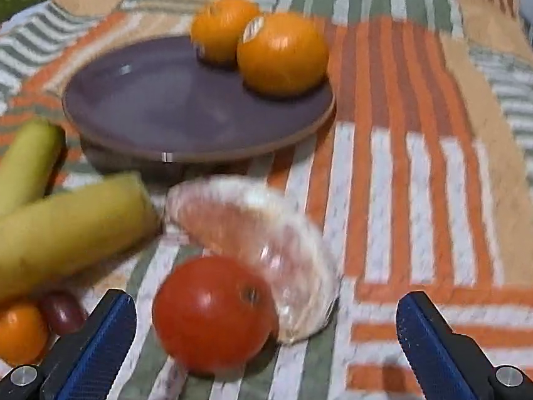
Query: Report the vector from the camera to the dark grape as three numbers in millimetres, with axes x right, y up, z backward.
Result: (-92, -51, -156)
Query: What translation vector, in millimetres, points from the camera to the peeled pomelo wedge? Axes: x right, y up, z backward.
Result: (2, -20, -182)
